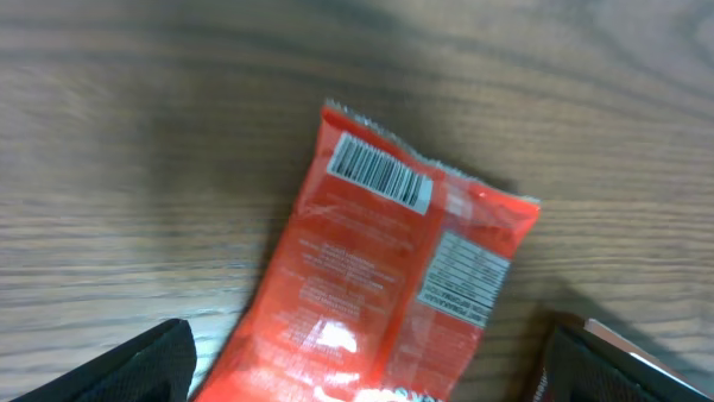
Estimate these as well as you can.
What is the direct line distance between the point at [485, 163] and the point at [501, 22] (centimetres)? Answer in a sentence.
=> The segment joining the point at [485, 163] and the point at [501, 22] has a length of 7.9 cm.
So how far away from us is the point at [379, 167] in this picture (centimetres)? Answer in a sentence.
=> The estimated depth of the point at [379, 167] from the camera is 15.8 cm.
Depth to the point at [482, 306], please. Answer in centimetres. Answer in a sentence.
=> From the viewpoint of this photo, the point at [482, 306] is 16.2 cm away.
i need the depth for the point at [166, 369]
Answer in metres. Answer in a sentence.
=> In camera coordinates, the point at [166, 369] has a depth of 0.084 m.
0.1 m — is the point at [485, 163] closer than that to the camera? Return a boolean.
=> False
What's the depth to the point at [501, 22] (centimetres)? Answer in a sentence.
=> Along the camera's viewing axis, the point at [501, 22] is 20.8 cm out.
